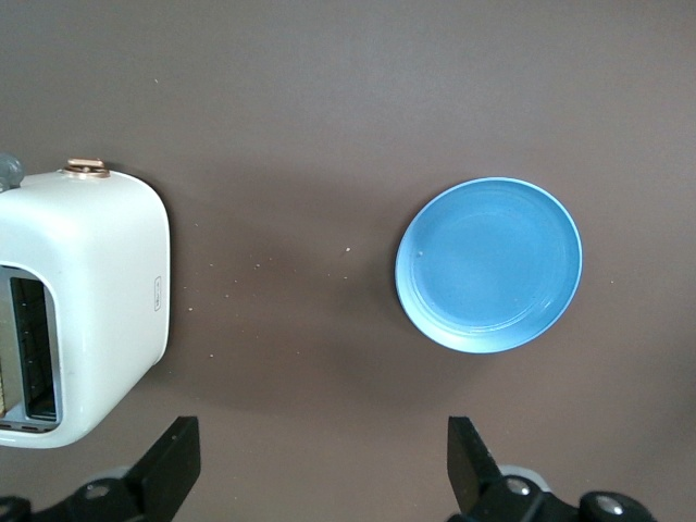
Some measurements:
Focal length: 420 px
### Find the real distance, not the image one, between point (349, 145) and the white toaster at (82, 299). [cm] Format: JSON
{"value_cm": 27.9}

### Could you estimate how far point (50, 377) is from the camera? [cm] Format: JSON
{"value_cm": 37.3}

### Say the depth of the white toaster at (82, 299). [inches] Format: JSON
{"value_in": 12.6}

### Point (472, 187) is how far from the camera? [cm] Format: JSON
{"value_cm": 43.0}

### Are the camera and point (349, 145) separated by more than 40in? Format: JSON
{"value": false}

